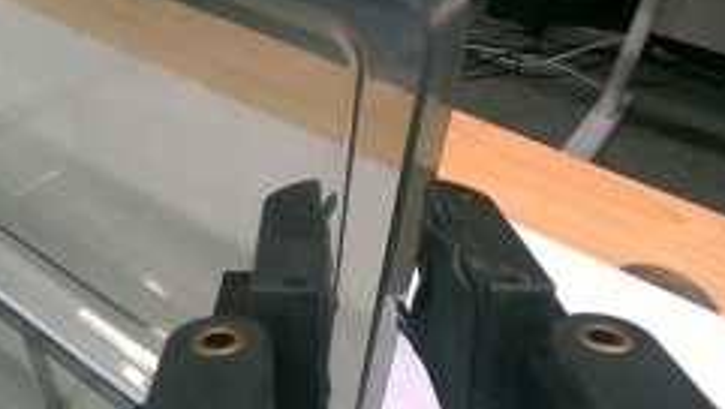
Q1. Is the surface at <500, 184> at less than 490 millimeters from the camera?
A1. yes

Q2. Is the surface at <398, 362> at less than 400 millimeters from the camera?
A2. yes

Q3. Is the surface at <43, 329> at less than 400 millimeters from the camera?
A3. yes

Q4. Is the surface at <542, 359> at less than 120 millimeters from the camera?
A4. yes

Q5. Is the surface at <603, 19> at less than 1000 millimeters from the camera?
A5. no

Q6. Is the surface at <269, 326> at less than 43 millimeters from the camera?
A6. no

